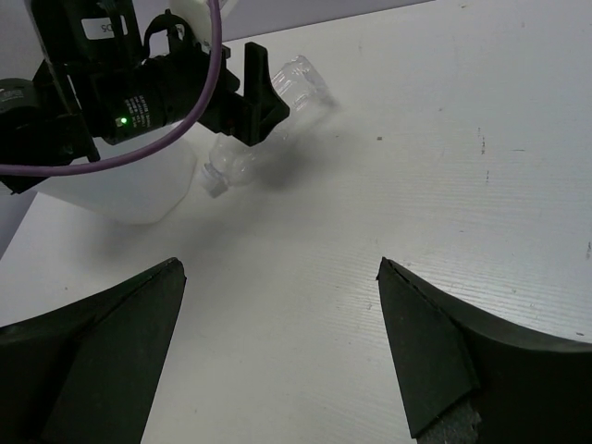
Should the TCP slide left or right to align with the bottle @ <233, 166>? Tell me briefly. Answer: Hmm, left.
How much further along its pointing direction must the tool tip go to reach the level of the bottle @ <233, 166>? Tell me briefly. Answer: That'd be 30.5 cm.
